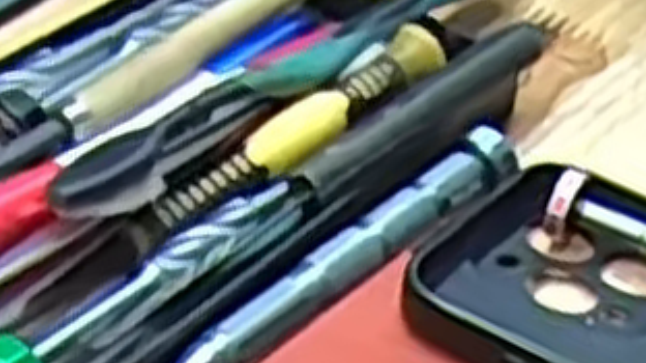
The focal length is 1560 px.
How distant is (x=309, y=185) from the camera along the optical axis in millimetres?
350

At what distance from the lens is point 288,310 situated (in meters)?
0.329

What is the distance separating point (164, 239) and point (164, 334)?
0.029 m

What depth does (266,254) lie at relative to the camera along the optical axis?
340 mm

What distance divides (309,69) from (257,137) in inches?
0.97

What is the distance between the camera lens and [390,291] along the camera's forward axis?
33.6 cm

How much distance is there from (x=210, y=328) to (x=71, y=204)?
0.125ft

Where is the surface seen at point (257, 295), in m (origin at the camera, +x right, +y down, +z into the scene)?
(-0.014, 0.024, 0.329)

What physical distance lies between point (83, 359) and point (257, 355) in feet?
0.115

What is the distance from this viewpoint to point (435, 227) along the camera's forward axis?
36.2 centimetres

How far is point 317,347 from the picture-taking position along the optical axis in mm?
323

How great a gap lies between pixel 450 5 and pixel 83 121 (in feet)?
0.385

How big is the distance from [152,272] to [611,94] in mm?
154

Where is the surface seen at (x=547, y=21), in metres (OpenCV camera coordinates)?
(0.066, -0.047, 0.456)

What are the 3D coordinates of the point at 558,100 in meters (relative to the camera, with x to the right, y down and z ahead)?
(0.063, -0.022, 0.420)

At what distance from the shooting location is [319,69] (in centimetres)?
37.9

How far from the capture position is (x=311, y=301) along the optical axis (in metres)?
0.332

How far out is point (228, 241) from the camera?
1.127 feet
